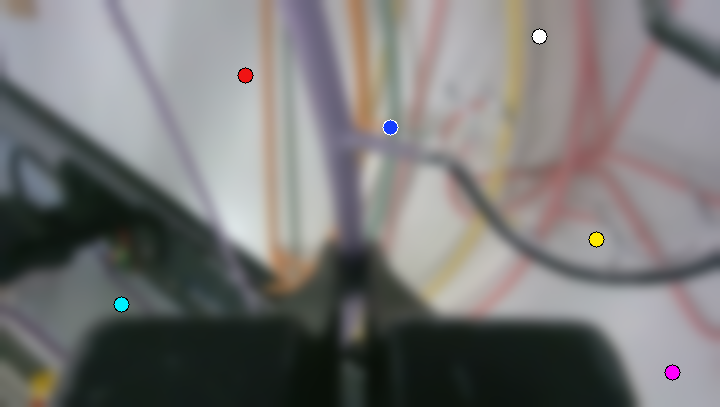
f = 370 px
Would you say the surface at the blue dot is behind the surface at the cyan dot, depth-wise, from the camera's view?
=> no
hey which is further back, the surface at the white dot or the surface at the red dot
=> The surface at the red dot is the farther one.
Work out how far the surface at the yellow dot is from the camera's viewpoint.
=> It's roughly 25.7 centimeters from the lens.
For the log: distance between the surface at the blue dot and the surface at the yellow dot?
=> Somewhere around 16.9 centimeters.
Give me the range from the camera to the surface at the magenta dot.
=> It's roughly 26.4 centimeters from the lens.
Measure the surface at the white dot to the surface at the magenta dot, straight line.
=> It's about 25.8 centimeters.
